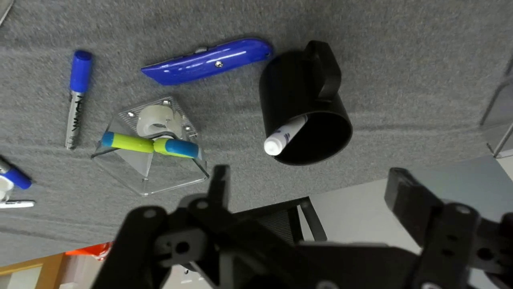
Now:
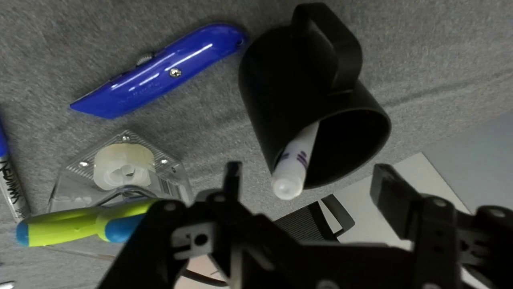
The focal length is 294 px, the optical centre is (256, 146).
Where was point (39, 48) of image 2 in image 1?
[137, 27]
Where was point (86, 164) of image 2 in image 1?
[132, 115]
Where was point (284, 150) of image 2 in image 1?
[278, 129]
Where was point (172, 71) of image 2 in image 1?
[217, 62]
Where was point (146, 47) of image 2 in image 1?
[204, 43]
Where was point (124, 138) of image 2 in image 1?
[166, 102]
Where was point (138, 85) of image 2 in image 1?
[191, 66]
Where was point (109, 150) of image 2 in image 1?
[152, 108]
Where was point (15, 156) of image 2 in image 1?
[86, 95]
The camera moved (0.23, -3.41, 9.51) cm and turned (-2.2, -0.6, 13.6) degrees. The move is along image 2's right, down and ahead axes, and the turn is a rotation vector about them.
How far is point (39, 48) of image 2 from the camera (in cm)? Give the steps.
Match in image 1: (137, 27)
Lens distortion: small
With the camera's turn undone = (137, 27) rotated by (2.2, 0.6, -13.6) degrees = (113, 46)
Disparity in x = 113 - 39 = 74 px
Pixels from centre = 113 - 256 = -143 px
Depth = (focal length × move right - pixels from centre × move ahead) / disparity = (294 × 0.23 - (-143) × 9.51) / 74 = (67.62 - (-1359.93)) / 74 = 1427.55 / 74 = 19.3 cm
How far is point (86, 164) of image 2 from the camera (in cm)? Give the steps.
Match in image 1: (132, 115)
Lens distortion: small
With the camera's turn undone = (132, 115) rotated by (2.2, 0.6, -13.6) degrees = (130, 133)
Disparity in x = 130 - 86 = 44 px
Pixels from centre = 130 - 256 = -126 px
Depth = (focal length × move right - pixels from centre × move ahead) / disparity = (294 × 0.23 - (-126) × 9.51) / 44 = (67.62 - (-1198.26)) / 44 = 1265.88 / 44 = 28.8 cm
